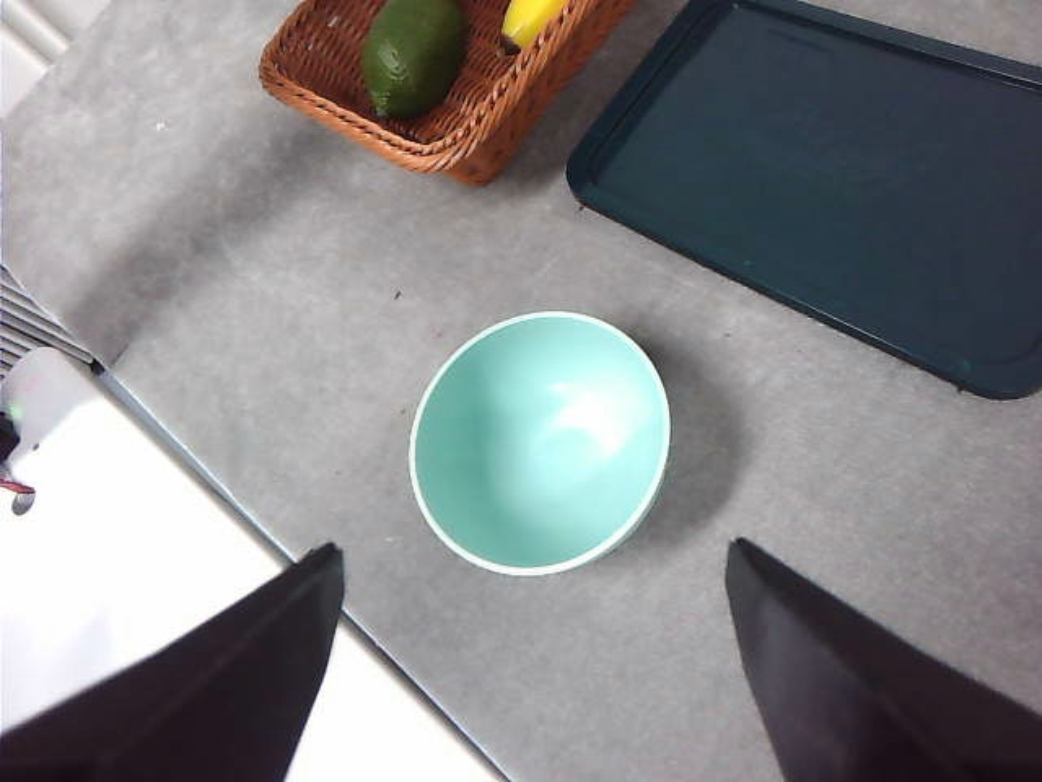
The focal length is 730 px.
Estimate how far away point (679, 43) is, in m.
0.438
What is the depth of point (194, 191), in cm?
54.2
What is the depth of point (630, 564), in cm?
34.1
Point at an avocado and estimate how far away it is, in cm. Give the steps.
Location: (411, 54)
Edges: (362, 60), (463, 60)
Span in the image = 463 - 362 = 101 px
True span: about 6.3 cm
Depth = focal length * true span / span in the image = 730 * 6.3 / 101 = 45.5 cm
